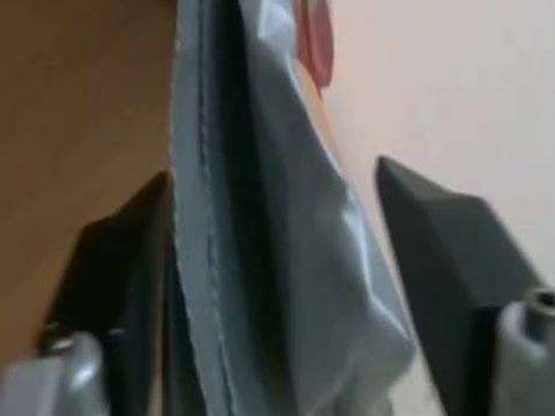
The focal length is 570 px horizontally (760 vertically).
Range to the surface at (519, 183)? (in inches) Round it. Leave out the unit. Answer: 13
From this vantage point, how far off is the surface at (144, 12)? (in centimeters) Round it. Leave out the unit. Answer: 14
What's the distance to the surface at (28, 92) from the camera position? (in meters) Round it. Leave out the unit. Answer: 0.14
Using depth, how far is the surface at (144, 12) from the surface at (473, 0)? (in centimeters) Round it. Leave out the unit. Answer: 28
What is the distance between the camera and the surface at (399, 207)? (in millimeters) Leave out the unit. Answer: 116
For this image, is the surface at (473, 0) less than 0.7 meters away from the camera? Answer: Yes.
